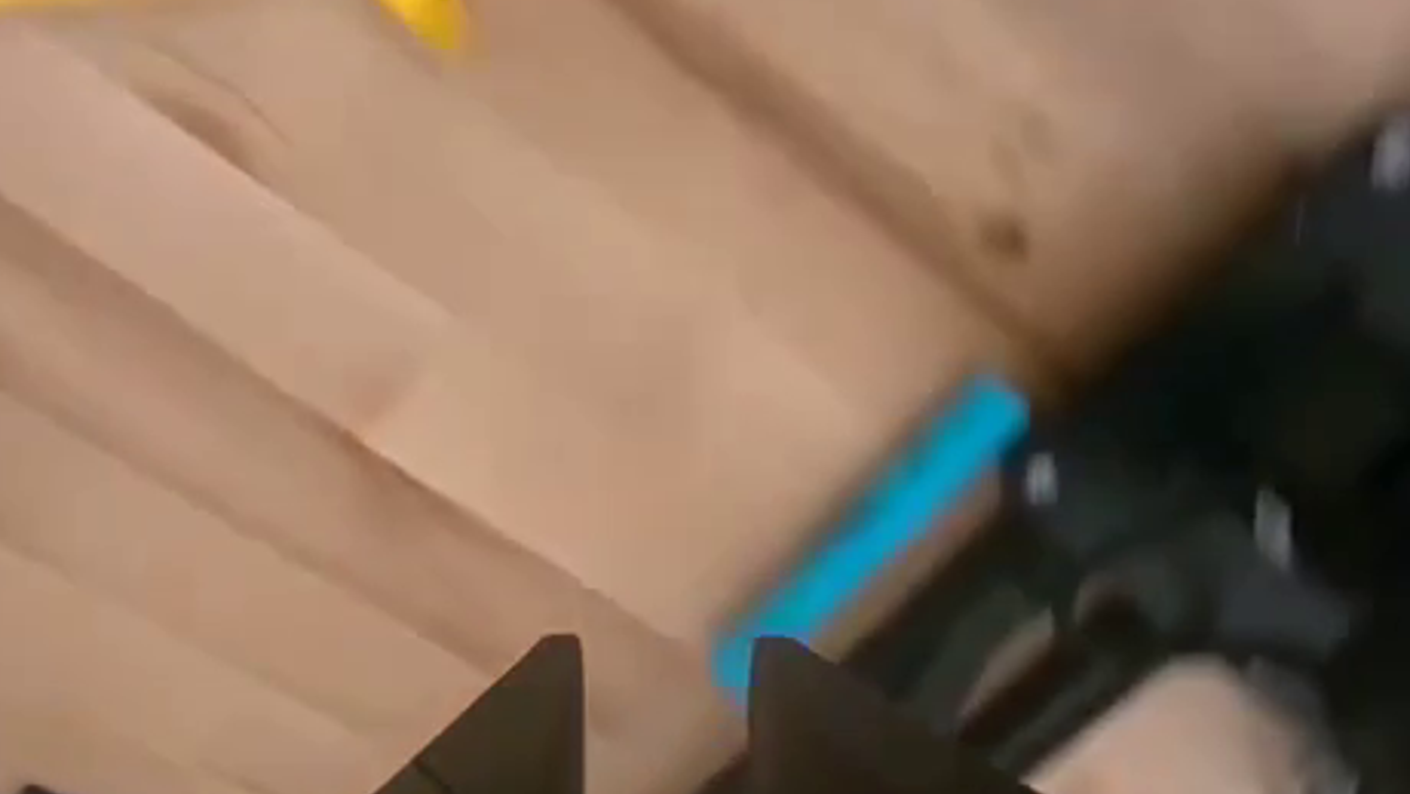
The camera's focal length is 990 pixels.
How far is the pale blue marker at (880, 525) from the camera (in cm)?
30.1
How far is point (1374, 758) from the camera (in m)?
0.177
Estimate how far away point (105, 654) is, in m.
0.316
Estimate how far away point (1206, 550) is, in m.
0.279
